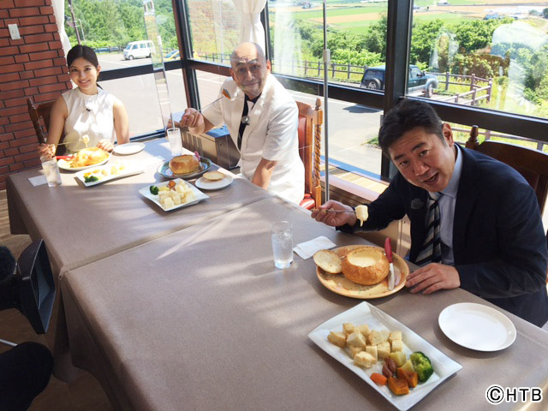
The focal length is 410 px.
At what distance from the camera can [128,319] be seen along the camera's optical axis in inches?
43.8

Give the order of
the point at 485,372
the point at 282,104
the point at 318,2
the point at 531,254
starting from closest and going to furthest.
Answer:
1. the point at 485,372
2. the point at 531,254
3. the point at 282,104
4. the point at 318,2

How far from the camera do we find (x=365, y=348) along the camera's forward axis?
921 millimetres

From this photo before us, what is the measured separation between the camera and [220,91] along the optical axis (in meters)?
2.54

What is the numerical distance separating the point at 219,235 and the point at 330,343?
0.67 m

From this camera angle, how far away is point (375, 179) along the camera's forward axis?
2.94 metres

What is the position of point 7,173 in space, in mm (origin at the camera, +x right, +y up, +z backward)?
(-2544, 306, -3953)

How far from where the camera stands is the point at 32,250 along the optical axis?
1360 mm

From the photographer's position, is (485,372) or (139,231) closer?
(485,372)

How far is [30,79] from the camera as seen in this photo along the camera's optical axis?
3791 millimetres

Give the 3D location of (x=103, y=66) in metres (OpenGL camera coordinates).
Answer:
(-1.82, 1.48, -4.41)

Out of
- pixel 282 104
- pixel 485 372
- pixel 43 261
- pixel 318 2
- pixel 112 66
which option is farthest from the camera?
pixel 112 66

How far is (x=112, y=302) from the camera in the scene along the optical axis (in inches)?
46.6

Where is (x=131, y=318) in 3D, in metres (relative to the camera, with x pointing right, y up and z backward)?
(-0.38, -0.30, -1.12)

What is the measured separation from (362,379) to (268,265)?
1.66 feet

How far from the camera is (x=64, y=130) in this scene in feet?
8.82

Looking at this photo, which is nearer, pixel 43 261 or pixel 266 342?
pixel 266 342

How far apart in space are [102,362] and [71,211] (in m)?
0.82

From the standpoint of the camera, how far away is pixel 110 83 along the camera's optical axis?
14.7 ft

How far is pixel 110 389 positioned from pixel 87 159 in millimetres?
1407

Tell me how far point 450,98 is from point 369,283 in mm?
1769

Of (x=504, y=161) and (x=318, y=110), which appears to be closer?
(x=504, y=161)

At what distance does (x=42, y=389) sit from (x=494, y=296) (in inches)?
53.7
